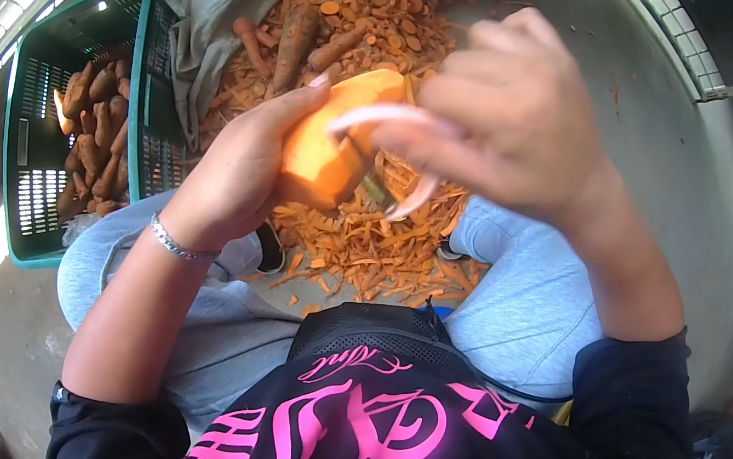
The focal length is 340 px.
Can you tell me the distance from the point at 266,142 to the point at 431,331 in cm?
25.5

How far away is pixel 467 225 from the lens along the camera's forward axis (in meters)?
0.609

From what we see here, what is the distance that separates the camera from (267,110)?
168 millimetres

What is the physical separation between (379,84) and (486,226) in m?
0.400

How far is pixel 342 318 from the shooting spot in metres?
0.329

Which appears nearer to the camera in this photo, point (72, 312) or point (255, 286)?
point (72, 312)

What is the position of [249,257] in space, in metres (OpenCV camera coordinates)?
(-0.192, 0.045, 0.532)

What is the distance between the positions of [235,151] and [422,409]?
199 millimetres

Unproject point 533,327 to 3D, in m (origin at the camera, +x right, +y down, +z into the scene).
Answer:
(0.184, 0.101, 0.323)

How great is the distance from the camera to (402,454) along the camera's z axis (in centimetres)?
17.7

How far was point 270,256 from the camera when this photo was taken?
0.657 m

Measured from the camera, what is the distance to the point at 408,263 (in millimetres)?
726

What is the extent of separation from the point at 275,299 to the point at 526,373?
561 millimetres

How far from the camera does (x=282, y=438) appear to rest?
174 millimetres

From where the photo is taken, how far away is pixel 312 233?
67.7 centimetres

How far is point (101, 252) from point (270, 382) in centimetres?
20.2

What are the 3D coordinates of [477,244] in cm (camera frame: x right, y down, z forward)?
(20.2, 2.4, 59.0)

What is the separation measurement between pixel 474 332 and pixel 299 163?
29.9 centimetres

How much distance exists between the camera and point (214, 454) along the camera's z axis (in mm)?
168
